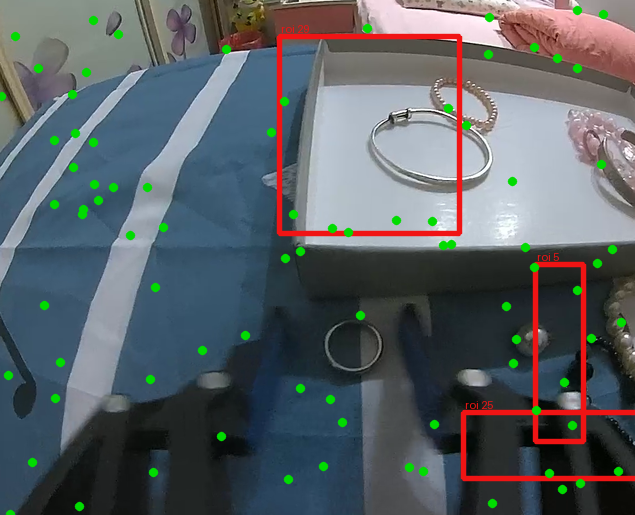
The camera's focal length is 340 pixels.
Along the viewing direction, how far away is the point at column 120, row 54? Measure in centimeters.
91.6
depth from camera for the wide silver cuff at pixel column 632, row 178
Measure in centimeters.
14.2
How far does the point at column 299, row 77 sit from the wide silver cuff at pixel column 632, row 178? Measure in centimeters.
26.5
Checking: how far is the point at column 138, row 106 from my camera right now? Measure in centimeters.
25.4
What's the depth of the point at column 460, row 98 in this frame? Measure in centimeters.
21.5
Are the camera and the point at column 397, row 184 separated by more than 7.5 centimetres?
yes
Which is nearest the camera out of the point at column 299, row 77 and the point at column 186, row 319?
point at column 186, row 319
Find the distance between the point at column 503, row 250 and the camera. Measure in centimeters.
10.0
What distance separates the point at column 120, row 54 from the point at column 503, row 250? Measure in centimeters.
134.9
